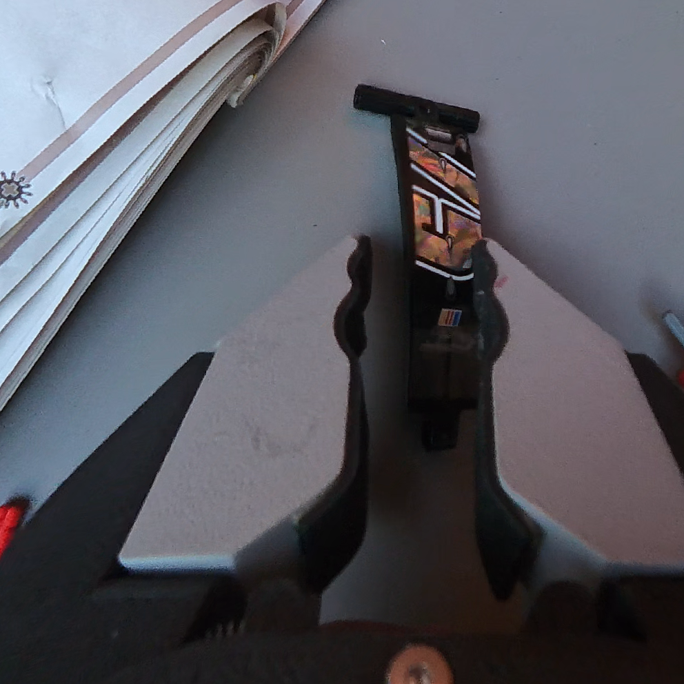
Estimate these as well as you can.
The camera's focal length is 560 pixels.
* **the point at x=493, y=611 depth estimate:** 0.15 m.
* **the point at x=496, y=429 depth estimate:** 0.08 m.
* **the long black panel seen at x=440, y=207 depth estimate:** 0.15 m.
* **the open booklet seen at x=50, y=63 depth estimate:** 0.11 m.
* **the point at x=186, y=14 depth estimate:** 0.11 m.
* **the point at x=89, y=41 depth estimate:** 0.11 m.
